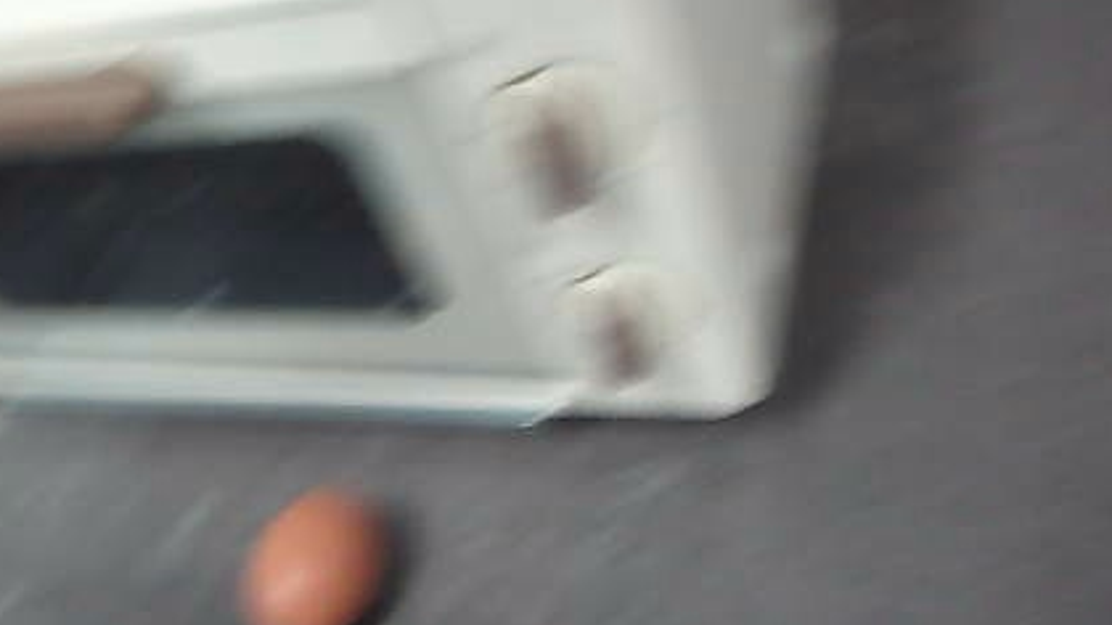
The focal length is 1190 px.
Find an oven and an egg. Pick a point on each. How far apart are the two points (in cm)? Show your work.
Oven: pixel (308, 160), depth ≈ 37.3 cm
Egg: pixel (313, 570), depth ≈ 40.0 cm
Gap across the image ≈ 13.3 cm
Depth gap = 40.0 − 37.3 = 2.7 cm
Distance = √(gap across the image² + depth gap²) = √(13.3² + 2.7²) = 13.6 cm
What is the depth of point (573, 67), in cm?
30.4
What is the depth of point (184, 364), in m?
0.501
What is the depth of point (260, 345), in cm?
47.0
